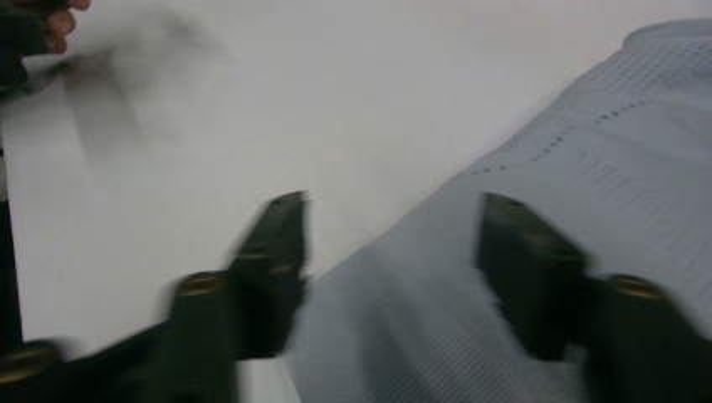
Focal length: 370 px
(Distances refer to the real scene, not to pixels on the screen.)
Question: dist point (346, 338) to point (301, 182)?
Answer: Roughly 10 centimetres.

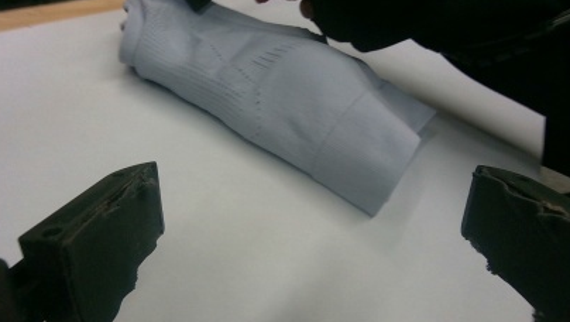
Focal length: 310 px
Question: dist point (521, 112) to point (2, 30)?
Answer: Roughly 62 centimetres.

